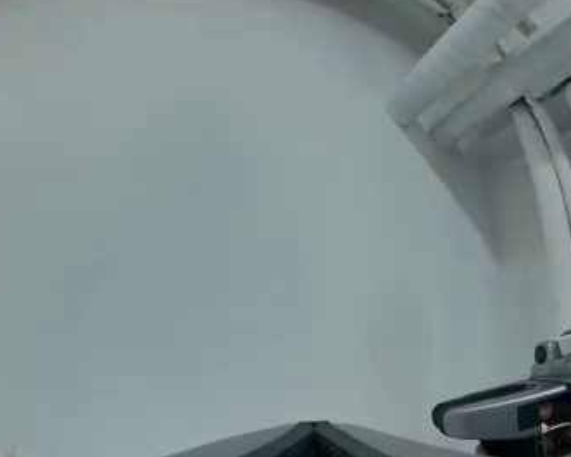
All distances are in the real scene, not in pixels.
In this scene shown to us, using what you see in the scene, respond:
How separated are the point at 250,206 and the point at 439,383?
2.276 ft

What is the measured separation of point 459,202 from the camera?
838 mm

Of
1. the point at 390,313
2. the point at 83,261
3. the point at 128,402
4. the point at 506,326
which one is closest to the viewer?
the point at 128,402

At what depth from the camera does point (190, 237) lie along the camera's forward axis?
1.754 ft

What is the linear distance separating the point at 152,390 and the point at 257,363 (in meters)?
0.212

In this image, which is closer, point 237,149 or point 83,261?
point 83,261

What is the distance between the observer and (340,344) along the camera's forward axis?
1.748 feet

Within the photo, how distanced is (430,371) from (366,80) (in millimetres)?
998

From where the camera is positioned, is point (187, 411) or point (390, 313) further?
point (390, 313)

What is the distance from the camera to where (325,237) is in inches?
24.43

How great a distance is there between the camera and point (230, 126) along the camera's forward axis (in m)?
0.664

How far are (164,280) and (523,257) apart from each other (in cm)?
114.8

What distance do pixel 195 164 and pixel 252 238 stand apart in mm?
218

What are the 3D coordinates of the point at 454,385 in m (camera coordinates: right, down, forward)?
(0.500, 0.443, 0.574)

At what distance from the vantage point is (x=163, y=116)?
627mm

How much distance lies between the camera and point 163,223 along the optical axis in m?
0.530

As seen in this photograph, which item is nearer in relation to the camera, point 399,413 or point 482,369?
point 399,413

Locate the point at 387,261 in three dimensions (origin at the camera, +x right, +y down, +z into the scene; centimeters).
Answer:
(26.7, 8.0, 64.9)

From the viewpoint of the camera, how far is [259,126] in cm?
68.9

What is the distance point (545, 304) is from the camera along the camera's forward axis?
626 mm

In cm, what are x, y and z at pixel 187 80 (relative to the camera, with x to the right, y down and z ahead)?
(-26.8, -41.1, 68.9)

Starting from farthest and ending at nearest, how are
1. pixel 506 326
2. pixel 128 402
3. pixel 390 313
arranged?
pixel 506 326 → pixel 390 313 → pixel 128 402

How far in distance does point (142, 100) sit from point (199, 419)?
0.749m
